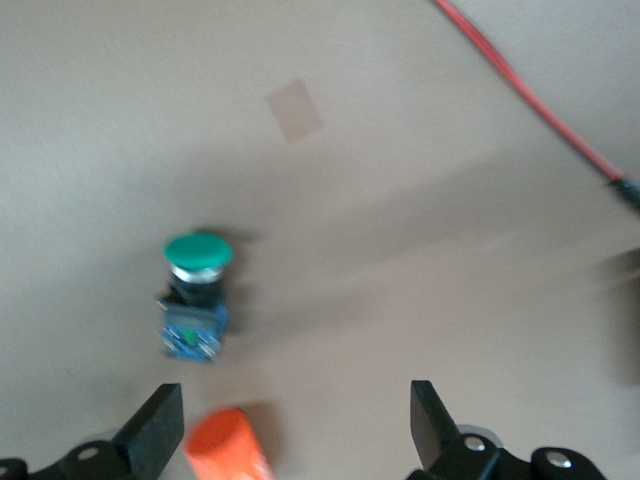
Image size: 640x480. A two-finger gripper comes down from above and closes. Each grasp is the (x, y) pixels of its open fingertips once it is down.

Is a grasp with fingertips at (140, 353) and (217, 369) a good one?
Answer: No

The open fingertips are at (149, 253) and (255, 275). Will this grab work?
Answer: Yes

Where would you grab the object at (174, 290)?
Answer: [[155, 284], [244, 297]]

